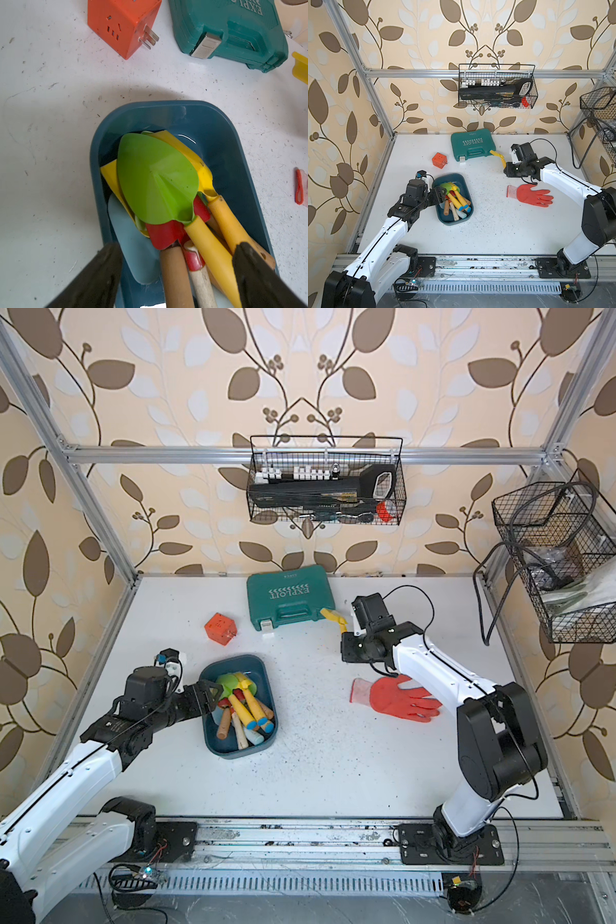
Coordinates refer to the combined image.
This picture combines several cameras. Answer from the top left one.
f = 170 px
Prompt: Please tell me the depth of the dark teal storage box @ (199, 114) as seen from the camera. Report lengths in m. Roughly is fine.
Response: The depth is 0.21 meters.

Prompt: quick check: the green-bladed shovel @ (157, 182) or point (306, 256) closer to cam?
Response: The closer one is the green-bladed shovel @ (157, 182).

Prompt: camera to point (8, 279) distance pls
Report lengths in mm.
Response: I'd estimate 158 millimeters.

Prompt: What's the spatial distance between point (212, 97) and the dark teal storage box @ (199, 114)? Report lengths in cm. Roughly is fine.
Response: About 10 centimeters apart.

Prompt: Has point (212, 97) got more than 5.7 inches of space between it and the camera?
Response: yes

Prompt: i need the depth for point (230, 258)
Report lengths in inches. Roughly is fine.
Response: Looks like 6 inches.

